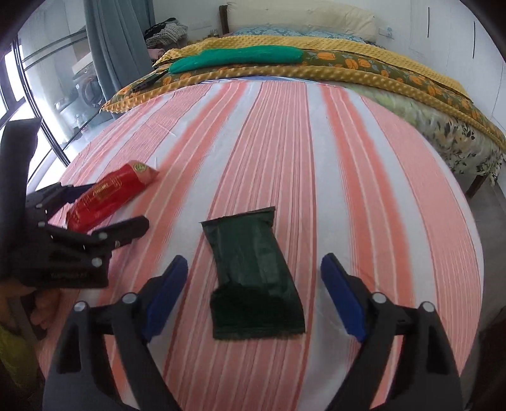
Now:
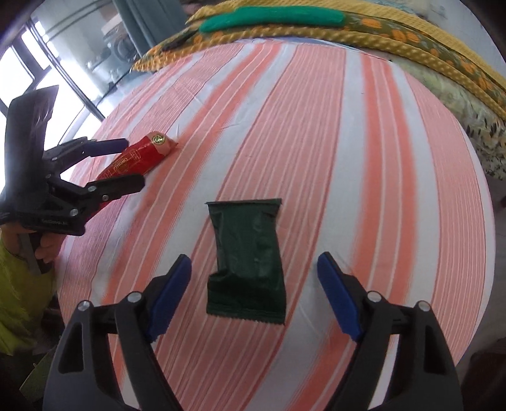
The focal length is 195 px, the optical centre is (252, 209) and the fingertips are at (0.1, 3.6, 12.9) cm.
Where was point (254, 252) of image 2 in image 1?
[257, 259]
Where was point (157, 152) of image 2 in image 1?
[138, 180]
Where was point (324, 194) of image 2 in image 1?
[313, 207]
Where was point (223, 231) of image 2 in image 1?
[221, 245]
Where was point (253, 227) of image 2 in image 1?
[251, 235]
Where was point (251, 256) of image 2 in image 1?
[254, 264]
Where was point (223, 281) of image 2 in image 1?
[228, 294]
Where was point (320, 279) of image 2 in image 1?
[326, 283]
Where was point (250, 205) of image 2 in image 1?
[245, 216]
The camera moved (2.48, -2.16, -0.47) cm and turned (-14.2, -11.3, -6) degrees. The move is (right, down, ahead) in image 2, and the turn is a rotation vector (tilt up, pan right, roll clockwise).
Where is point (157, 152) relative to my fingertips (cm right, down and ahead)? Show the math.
Same point in image 1: (138, 180)
Lens distortion: too large to triangulate
Estimated depth ≈ 17.8 cm
Right of the camera ≈ -9.8 cm
Down from the camera ≈ -5.8 cm
From the fingertips = (right, down, depth) - fingertips = (-9.8, -5.8, 17.8) - (0.1, 3.6, 12.9) = (-9.9, -9.4, 4.9) cm
If I closed now, would that point be between the fingertips? no
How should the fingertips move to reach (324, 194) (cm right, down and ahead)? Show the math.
Same point in image 1: (313, 207)
Lens distortion: small
With the camera's turn undone = (313, 207) rotated by (14.2, 11.3, 6) degrees = (364, 165)
Shift in x = 364 - 324 = 40 px
Pixels from centre = 364 - 252 = 112 px
Depth = (focal length × move right - pixels from centre × move ahead) / shift = (195 × 2.48 - 112 × (-0.47)) / 40 = (483.6 - (-52.64)) / 40 = 536.24 / 40 = 13.4 cm
Right of the camera ≈ 5.2 cm
Down from the camera ≈ -1.1 cm
From the fingertips = (right, down, depth) - fingertips = (5.2, -1.1, 13.4) - (0.1, 3.6, 12.9) = (5.1, -4.7, 0.5) cm
If I closed now, would that point be between the fingertips? no
